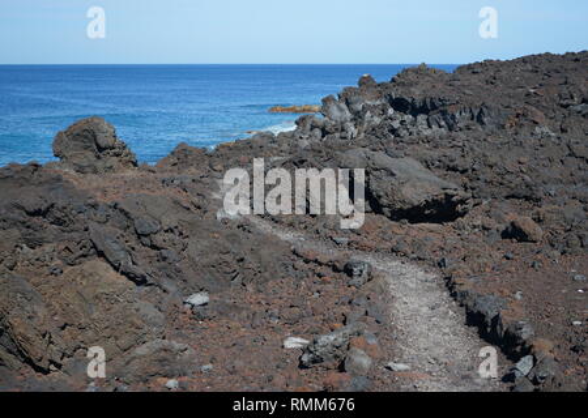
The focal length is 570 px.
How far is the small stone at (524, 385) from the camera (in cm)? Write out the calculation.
Endpoints: (512, 387), (535, 387)
Real span: about 39.9 cm
Apparent span = 535 - 512 = 23 px
Distance = focal length * real span / apparent span = 570 * 39.9 / 23 = 988.8 cm
